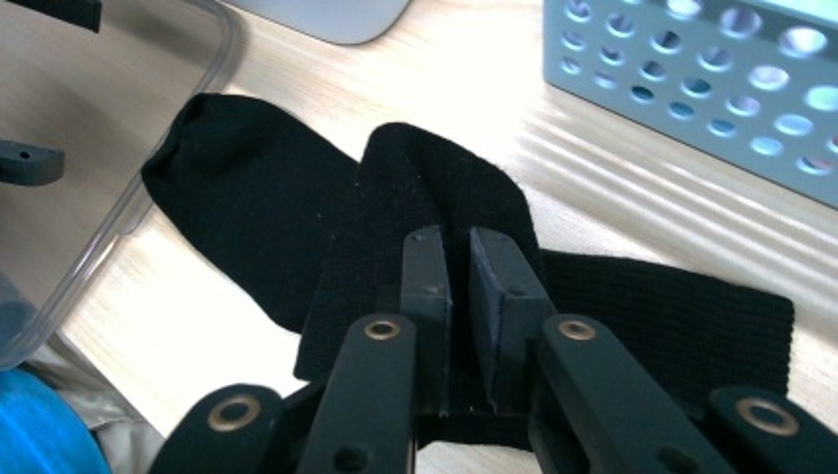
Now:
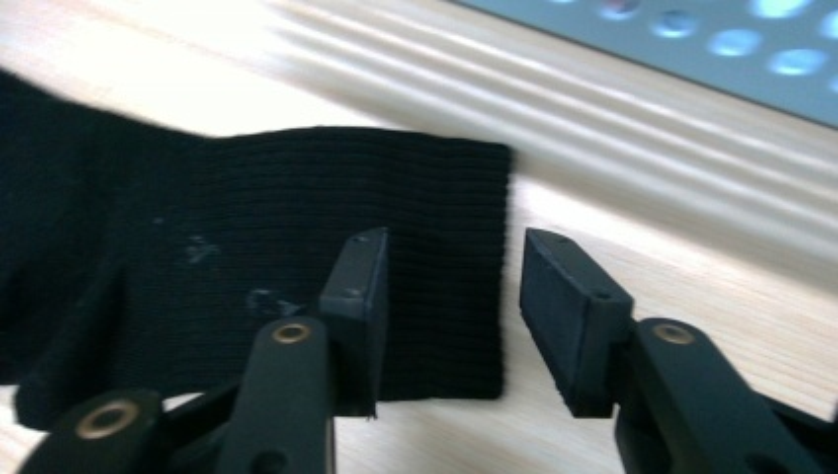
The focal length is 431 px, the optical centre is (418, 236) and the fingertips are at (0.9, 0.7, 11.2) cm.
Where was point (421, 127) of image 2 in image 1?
[710, 270]
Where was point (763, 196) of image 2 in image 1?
out of view
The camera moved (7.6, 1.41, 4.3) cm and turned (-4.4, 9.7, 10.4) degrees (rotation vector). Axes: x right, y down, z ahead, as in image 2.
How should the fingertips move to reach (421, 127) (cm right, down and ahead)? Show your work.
Same point in image 1: (710, 270)
Lens distortion: small
Corrected for the turn = (710, 270) rotated by (4.4, -9.7, -10.4) degrees = (613, 193)
Parallax in x = 613 - 421 = 192 px
Pixels from centre = 613 - 418 = 195 px
Depth = (focal length × move right - pixels from centre × move ahead) / parallax = (431 × 7.6 - 195 × 4.3) / 192 = (3275.6 - 838.5) / 192 = 2437.1 / 192 = 12.7 cm
Right of the camera = (x - centre x) × depth / focal length = (421 - 418) × 12.7 / 431 = 0.1 cm
Down from the camera = (y - centre y) × depth / focal length = (127 - 236) × 12.7 / 431 = -3.2 cm
From the fingertips = (right, down, depth) - fingertips = (0.1, -3.2, 12.7) - (0.9, 0.7, 11.2) = (-0.8, -3.9, 1.5) cm
Between the fingers? no
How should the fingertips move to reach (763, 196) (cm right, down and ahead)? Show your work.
Same point in image 1: out of view, so can't triangulate
Depth by eye ≈ 12.3 cm
Right of the camera ≈ 10.0 cm
Down from the camera ≈ -1.1 cm
From the fingertips = (right, down, depth) - fingertips = (10.0, -1.1, 12.3) - (0.9, 0.7, 11.2) = (9.1, -1.8, 1.1) cm
Between the fingers? no
